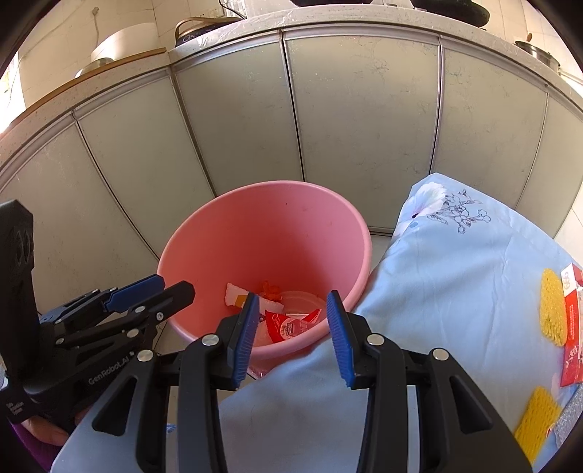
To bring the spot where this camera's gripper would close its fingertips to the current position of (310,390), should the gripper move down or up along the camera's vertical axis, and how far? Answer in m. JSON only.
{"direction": "down", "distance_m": 0.062}

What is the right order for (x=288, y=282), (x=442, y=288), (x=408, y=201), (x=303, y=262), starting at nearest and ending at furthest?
(x=442, y=288), (x=408, y=201), (x=303, y=262), (x=288, y=282)

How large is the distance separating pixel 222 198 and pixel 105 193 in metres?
0.392

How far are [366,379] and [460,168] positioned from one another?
69.2cm

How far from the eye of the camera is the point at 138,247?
20.89 inches

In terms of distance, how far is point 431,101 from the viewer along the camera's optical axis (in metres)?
0.405

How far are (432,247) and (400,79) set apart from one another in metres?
0.470

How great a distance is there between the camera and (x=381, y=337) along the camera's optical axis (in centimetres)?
7.7

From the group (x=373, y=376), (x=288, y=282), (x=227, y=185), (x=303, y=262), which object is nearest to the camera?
(x=373, y=376)

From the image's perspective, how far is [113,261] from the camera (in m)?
0.446

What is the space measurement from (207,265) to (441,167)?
0.647 metres

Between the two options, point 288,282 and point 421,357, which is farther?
point 288,282

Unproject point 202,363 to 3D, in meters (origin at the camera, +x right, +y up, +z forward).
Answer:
(-0.030, -0.041, 0.062)

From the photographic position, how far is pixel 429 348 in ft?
0.429

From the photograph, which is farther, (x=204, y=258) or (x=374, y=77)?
(x=374, y=77)

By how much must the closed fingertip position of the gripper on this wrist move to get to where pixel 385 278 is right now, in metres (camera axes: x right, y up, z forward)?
(0.075, 0.005, 0.042)

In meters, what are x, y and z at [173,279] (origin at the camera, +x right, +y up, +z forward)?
(-0.131, -0.044, 0.221)

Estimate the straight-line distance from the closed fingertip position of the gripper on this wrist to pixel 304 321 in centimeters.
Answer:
16.8

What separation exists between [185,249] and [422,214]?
0.908 ft

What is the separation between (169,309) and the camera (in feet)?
0.410

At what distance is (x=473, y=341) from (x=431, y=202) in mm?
161

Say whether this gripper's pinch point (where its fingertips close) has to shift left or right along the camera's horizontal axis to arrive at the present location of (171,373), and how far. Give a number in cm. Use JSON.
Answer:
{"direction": "left", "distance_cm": 4.4}

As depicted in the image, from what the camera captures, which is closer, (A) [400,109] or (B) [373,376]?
(B) [373,376]

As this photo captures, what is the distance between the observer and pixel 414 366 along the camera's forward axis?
0.065m

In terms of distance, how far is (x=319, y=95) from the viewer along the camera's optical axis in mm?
493

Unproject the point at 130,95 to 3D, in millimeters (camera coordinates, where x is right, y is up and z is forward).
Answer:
(-435, 388, 389)

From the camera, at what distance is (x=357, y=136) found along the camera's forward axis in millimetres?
550
